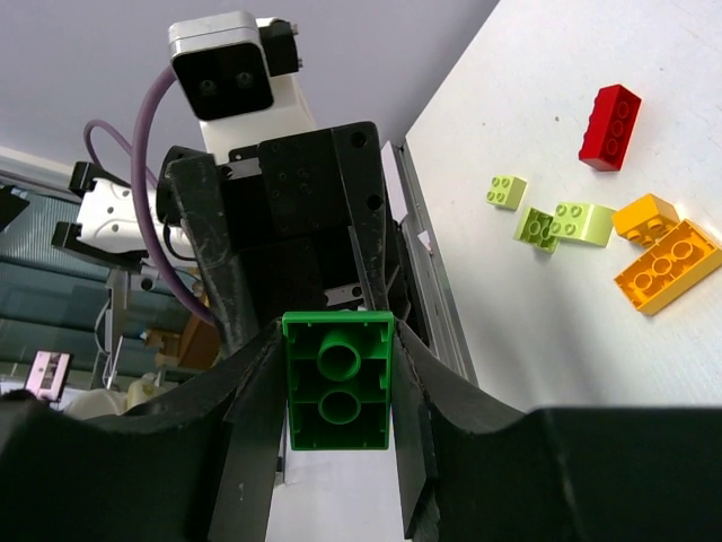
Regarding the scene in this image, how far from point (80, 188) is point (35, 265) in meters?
4.40

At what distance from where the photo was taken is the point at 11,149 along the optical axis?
751 millimetres

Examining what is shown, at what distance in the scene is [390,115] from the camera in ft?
2.48

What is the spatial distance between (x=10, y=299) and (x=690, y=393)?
194.66 inches

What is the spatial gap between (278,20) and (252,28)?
0.042 feet

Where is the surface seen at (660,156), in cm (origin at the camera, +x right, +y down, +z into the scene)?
(23.8, -9.6, 34.7)

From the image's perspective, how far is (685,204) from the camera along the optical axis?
323mm

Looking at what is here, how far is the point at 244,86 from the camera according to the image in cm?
21.9

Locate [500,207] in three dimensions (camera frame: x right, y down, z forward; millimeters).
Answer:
(156, -79, 496)

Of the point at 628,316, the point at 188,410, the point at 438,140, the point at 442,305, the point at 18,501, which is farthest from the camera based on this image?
the point at 438,140

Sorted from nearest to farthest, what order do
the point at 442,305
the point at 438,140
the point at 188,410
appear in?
the point at 188,410
the point at 442,305
the point at 438,140

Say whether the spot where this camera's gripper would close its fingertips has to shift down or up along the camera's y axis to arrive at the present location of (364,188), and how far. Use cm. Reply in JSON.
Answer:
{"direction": "up", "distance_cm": 5.9}

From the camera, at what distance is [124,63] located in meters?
0.65

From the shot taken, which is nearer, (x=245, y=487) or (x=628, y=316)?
(x=245, y=487)

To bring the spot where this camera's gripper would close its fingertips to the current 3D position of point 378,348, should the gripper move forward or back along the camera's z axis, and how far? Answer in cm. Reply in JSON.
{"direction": "back", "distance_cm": 1.8}

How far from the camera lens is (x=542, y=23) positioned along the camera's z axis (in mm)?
508

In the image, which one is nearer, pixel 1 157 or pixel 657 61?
pixel 657 61

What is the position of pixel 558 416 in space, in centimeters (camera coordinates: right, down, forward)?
(1.5, 1.1, 3.3)

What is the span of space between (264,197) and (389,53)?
547 millimetres

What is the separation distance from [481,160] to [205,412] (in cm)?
54.0

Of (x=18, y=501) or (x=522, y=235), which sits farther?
(x=522, y=235)

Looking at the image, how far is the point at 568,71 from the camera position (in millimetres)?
455

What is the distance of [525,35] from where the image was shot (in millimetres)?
531

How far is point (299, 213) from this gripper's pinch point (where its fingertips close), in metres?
0.10

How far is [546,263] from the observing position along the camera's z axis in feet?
1.39

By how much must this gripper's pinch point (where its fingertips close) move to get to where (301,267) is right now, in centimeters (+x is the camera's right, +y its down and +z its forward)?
(-2.5, -2.2, 8.6)

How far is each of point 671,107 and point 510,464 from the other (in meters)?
0.42
